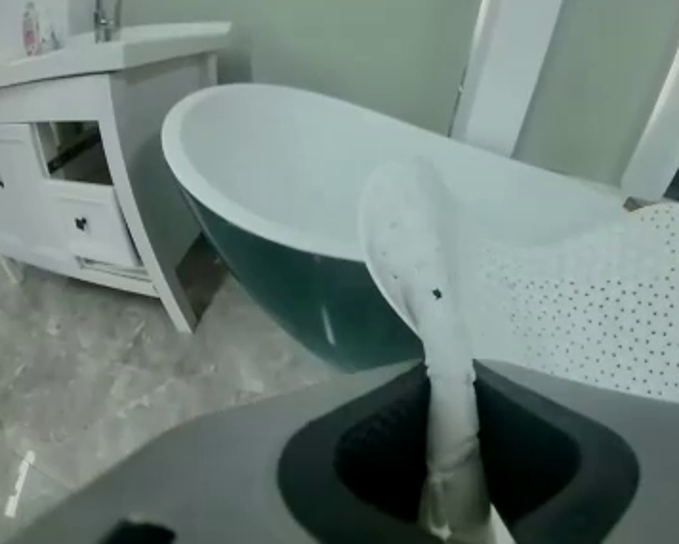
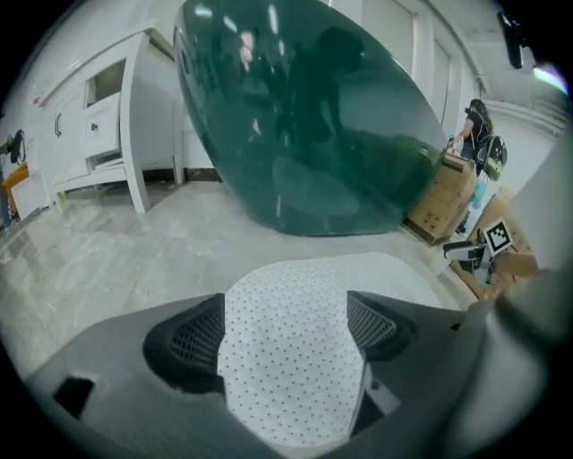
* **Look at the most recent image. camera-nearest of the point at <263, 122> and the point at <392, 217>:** The point at <263, 122>.
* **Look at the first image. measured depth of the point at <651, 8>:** 39.0 cm.
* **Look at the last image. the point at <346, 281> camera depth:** 32.3 cm.
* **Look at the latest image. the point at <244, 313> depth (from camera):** 22.4 cm.
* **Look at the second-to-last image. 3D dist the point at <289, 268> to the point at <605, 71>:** 140.3 cm.
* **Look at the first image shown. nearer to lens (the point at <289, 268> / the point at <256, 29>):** The point at <289, 268>.
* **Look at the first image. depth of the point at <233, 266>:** 46.4 cm.
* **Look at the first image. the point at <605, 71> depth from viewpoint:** 65.4 cm.
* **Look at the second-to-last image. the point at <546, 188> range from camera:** 79.7 cm.
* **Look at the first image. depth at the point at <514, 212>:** 85.3 cm.
